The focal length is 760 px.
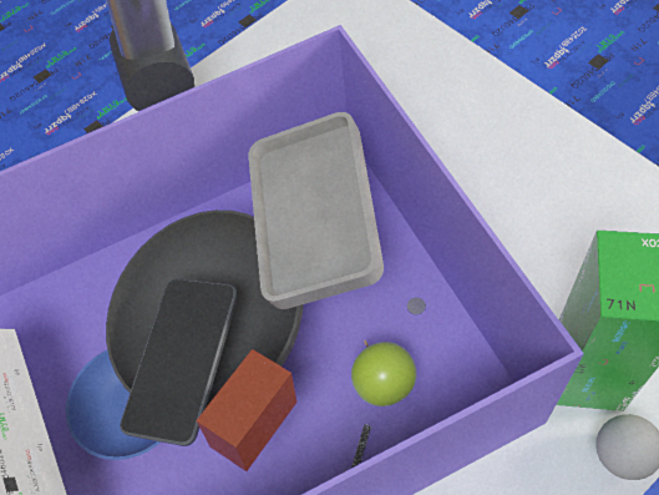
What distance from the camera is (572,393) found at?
68.4 centimetres

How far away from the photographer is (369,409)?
727 mm

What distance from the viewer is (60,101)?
6.358ft

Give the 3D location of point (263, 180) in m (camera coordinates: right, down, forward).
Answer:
(-0.063, -0.064, 0.727)

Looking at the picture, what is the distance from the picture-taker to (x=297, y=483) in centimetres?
69.7

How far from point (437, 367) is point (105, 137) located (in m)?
0.391

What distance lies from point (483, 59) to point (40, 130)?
1319 millimetres

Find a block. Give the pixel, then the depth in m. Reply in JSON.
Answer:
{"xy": [248, 409], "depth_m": 0.571}

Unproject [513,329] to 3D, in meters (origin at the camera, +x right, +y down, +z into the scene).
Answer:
(0.162, 0.073, 0.665)

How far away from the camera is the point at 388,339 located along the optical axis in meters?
0.762

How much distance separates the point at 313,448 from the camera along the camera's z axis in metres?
0.712

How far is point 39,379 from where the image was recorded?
2.535 feet

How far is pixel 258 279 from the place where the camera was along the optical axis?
0.747 metres

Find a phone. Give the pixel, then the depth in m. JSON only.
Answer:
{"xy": [180, 362], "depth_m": 0.670}
